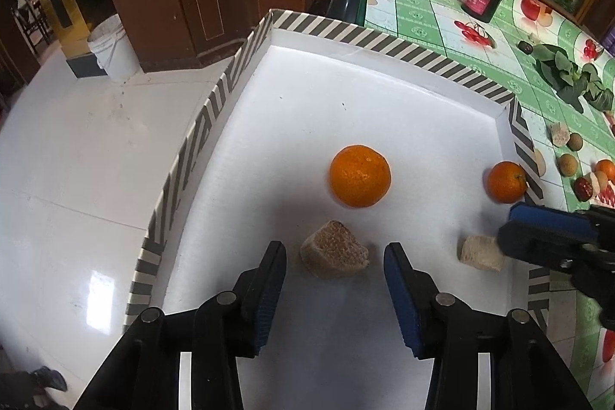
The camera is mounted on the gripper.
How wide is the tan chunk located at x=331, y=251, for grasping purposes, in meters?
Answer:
Looks like 0.028 meters.
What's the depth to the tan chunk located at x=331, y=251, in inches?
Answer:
Its depth is about 4.8 inches.
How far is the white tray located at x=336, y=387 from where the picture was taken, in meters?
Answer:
Somewhere near 0.112 meters.
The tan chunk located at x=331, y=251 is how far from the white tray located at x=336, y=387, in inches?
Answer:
approx 3.1 inches
